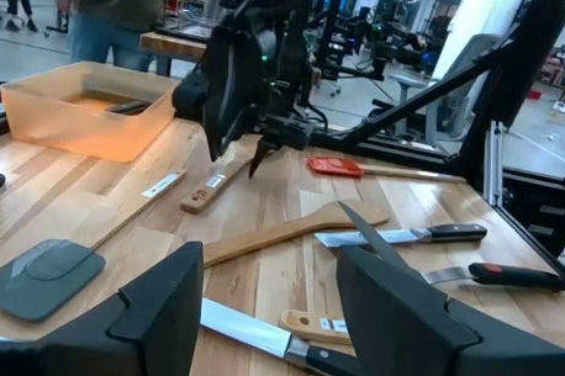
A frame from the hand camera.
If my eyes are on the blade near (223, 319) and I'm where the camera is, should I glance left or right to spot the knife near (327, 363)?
Right
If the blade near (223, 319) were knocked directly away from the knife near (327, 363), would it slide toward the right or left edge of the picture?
Left
